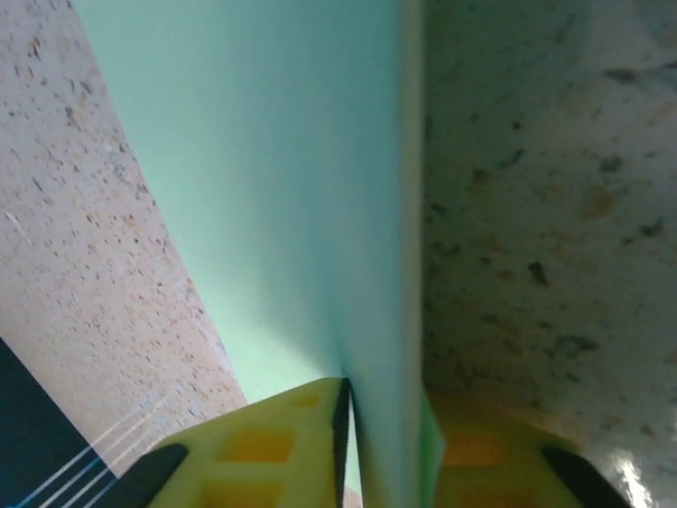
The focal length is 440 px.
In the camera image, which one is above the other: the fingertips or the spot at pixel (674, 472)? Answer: the fingertips
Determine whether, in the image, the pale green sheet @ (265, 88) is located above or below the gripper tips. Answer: above
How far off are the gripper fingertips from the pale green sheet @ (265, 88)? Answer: 6.5 centimetres
